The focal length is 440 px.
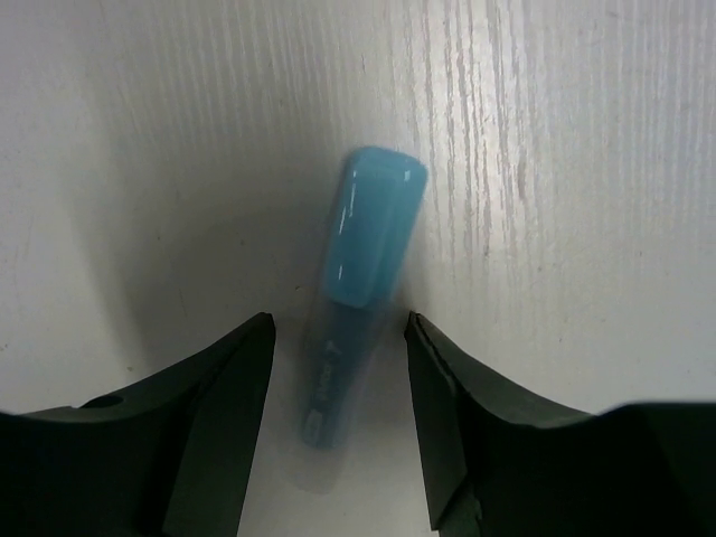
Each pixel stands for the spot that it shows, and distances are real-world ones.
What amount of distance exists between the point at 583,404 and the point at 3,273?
0.21 metres

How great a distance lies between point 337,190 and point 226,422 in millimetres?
75

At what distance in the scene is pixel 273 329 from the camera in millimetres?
144

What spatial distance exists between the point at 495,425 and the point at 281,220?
0.10 meters

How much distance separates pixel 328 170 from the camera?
13.5cm

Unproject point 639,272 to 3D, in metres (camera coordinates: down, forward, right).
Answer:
(-0.001, 0.142, 0.092)

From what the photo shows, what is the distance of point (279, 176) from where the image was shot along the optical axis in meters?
0.14

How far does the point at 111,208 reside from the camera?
0.14m

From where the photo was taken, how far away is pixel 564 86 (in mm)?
127

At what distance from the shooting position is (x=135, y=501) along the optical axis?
0.200ft

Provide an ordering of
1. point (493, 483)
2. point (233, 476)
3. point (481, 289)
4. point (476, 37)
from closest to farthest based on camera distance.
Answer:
point (493, 483)
point (233, 476)
point (476, 37)
point (481, 289)

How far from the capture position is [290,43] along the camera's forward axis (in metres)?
0.12

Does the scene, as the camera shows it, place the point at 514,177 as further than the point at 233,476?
Yes

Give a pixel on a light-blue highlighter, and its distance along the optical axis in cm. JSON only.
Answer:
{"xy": [364, 280], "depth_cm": 13.9}

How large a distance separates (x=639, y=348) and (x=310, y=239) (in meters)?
0.12

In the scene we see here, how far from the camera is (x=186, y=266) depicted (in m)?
0.14

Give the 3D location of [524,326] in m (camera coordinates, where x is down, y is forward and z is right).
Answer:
(0.017, 0.148, 0.056)

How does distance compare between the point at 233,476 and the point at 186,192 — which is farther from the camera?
the point at 186,192
